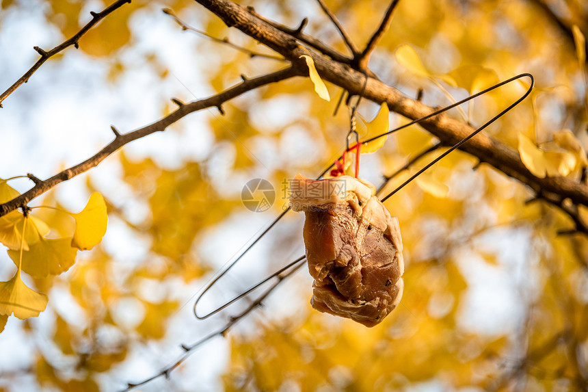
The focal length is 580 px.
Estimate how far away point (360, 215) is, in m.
0.521
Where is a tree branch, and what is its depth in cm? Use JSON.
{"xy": [219, 40], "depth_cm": 66.0}
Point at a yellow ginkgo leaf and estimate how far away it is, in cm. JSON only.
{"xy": [46, 257], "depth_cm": 54.6}
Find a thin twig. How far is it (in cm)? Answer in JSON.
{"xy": [216, 332], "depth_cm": 67.5}
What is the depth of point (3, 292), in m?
0.526
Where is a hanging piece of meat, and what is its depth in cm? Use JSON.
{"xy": [350, 248], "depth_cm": 50.5}
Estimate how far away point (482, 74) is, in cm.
65.3
